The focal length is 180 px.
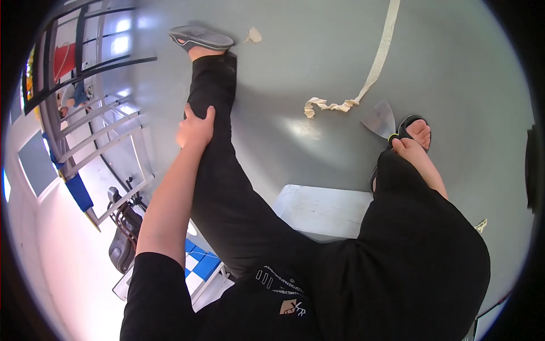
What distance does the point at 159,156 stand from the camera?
1094 millimetres

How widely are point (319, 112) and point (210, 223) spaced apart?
1.375 feet

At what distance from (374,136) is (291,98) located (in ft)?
0.861

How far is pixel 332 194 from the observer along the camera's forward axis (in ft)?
1.809

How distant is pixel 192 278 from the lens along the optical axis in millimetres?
1285

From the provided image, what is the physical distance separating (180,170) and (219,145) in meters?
0.133

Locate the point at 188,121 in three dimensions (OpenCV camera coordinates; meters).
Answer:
(-0.228, -0.126, 0.421)

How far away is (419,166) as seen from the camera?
0.231 metres

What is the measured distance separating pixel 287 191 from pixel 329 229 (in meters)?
0.217

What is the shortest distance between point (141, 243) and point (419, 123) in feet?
2.107

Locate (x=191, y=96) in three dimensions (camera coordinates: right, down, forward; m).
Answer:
(-0.244, -0.215, 0.453)

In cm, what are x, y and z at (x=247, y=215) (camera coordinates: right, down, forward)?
(-6.2, 11.7, 41.9)

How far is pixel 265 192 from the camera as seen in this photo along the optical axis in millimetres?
665

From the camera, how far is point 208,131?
0.424 metres

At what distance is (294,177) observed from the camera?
0.597m

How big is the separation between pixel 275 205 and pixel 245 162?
0.196 m

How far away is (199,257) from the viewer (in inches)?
60.46

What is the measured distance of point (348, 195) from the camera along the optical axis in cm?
53.7
